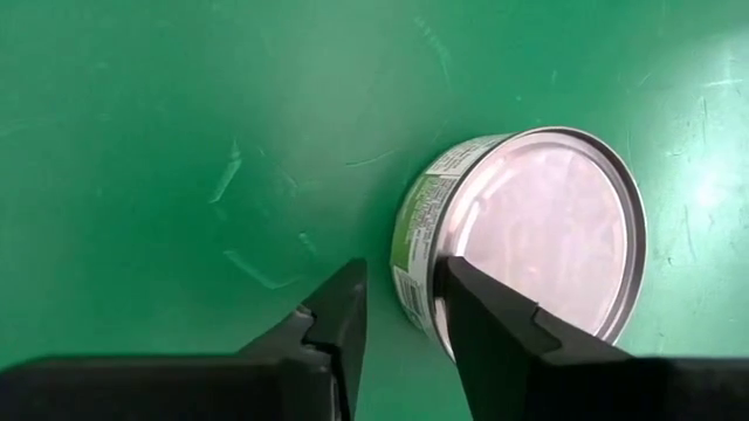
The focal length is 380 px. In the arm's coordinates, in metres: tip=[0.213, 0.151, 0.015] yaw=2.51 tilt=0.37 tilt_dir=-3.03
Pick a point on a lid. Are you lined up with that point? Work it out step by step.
Lid: at (469, 253)
Spot straight below the gripper: (411, 275)
Gap right in the picture ≈ 0.012 m
Gap up in the picture ≈ 0.007 m
Picture right, in the arm's axes = (cos(yaw), sin(yaw)) = (cos(2.51), sin(2.51)) = (-0.807, 0.590)
Picture up, in the arm's axes = (-sin(yaw), cos(yaw)) = (-0.590, -0.807)
Move = gap right × picture right + gap up × picture up = 0.012 × (-0.807, 0.590) + 0.007 × (-0.590, -0.807) = (-0.014, 0.001) m
Target = tip + move = (0.213, 0.151) + (-0.014, 0.001) = (0.199, 0.152) m
Distance to move = √((-0.014)² + 0.001²) = 0.014 m
Lined up (within 0.02 m)? 0.014 < 0.02, so yes
